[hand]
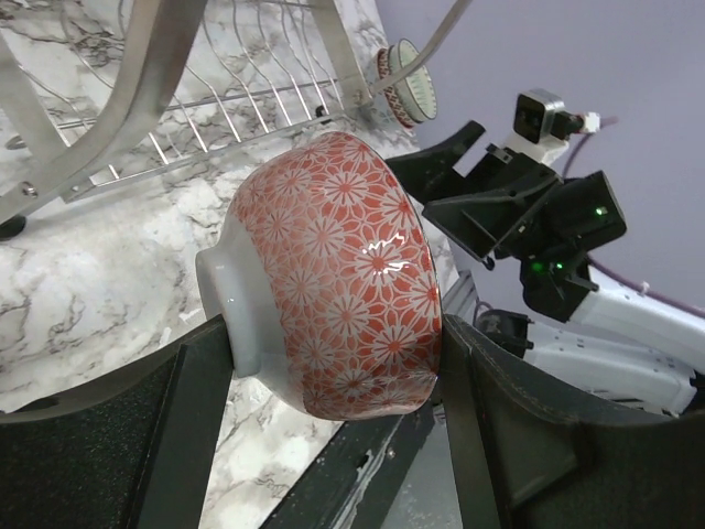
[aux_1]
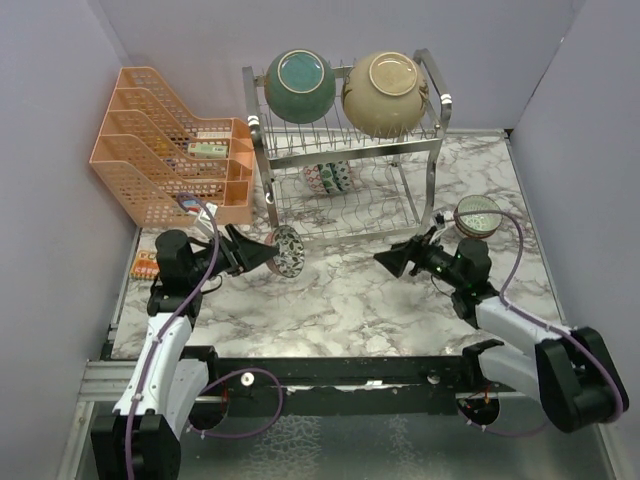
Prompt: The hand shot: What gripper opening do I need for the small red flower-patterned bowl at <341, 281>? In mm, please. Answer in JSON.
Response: {"estimate_mm": 66}

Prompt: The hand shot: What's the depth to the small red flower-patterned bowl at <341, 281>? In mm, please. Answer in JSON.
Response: {"estimate_mm": 123}

